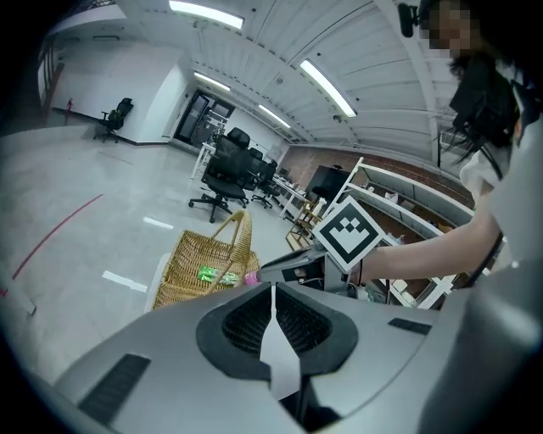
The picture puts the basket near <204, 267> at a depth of 24.3 centimetres.
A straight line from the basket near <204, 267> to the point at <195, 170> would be 268.5 centimetres long.
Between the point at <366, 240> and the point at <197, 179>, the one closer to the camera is the point at <366, 240>.
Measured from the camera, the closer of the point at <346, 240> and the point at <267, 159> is the point at <346, 240>.
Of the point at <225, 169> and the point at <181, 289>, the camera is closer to the point at <181, 289>.
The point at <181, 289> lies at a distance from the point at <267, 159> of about 575.2 centimetres.
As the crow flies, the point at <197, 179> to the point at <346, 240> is 297.8 centimetres.
